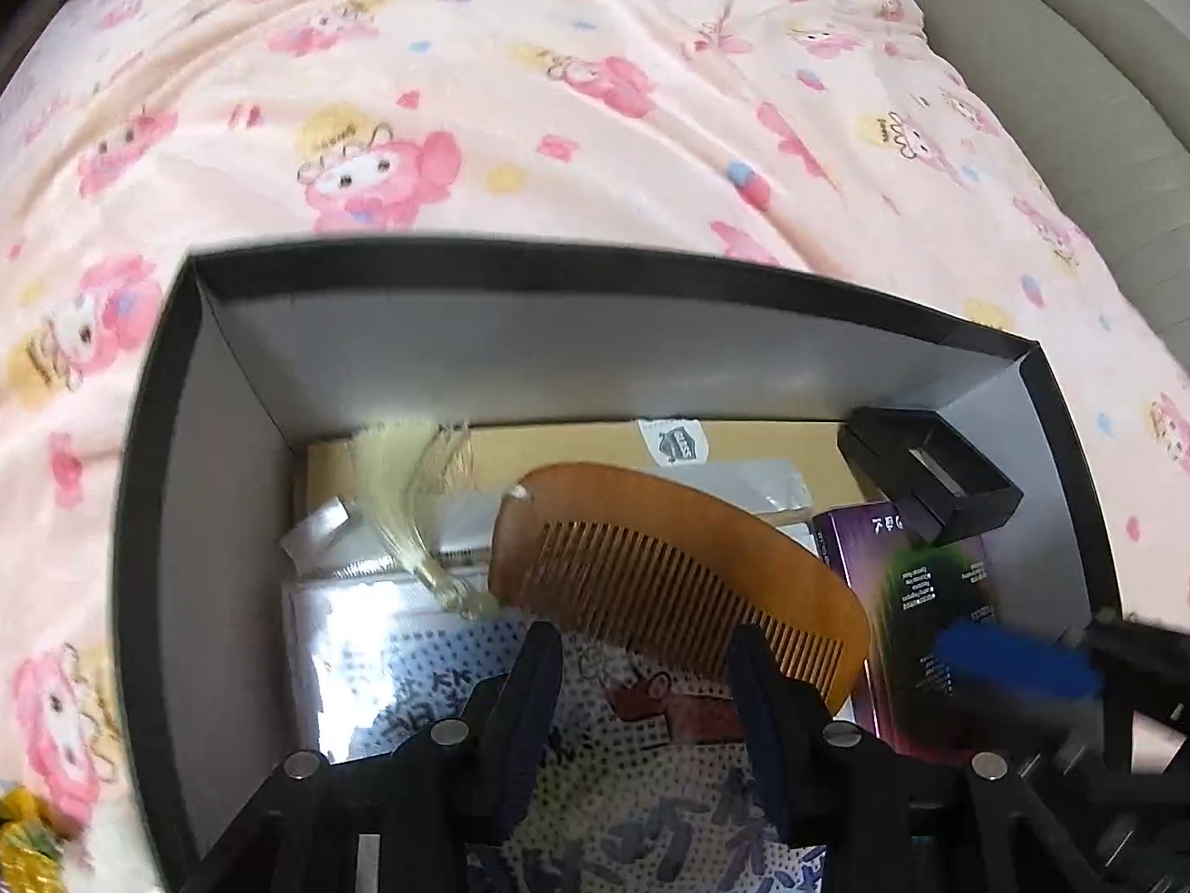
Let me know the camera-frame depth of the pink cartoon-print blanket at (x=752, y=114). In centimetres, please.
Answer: 24.3 centimetres
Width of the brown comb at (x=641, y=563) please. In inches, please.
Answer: 1.9 inches
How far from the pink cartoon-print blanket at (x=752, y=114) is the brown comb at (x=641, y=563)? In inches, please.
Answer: 11.4 inches
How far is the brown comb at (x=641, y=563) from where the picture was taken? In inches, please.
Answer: 5.5 inches
